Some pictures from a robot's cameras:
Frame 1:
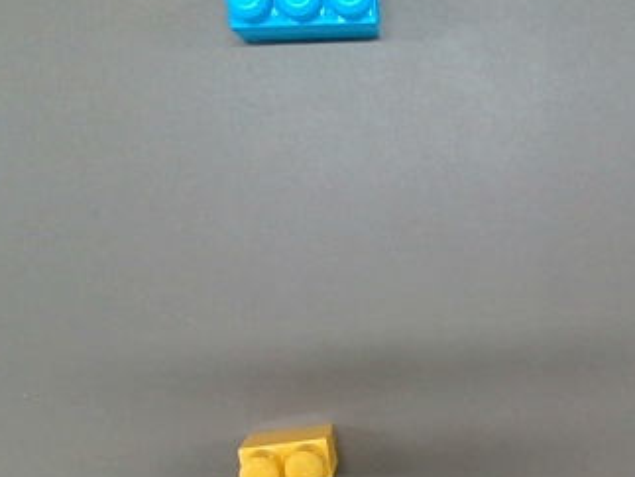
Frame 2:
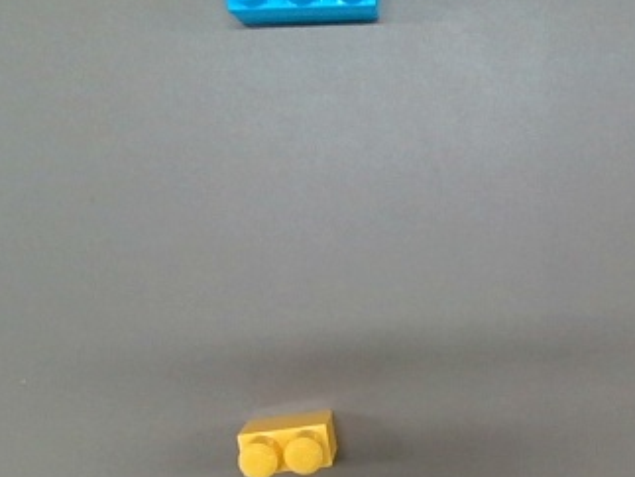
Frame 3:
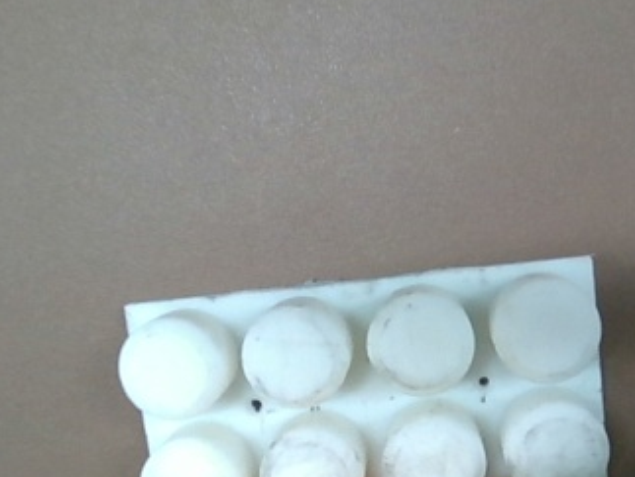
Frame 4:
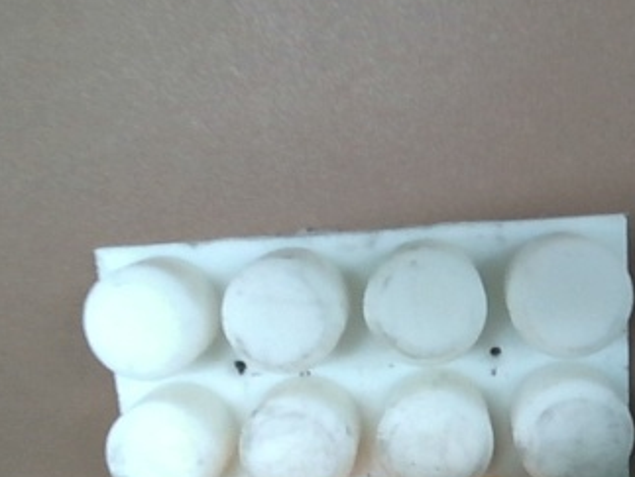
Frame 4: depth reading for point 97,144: 0.191 meters.
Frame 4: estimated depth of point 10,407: 0.204 meters.
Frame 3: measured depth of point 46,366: 0.221 meters.
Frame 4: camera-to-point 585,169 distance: 0.173 meters.
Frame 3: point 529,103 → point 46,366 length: 0.151 meters.
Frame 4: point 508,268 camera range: 0.164 meters.
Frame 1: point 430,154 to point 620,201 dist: 0.138 meters.
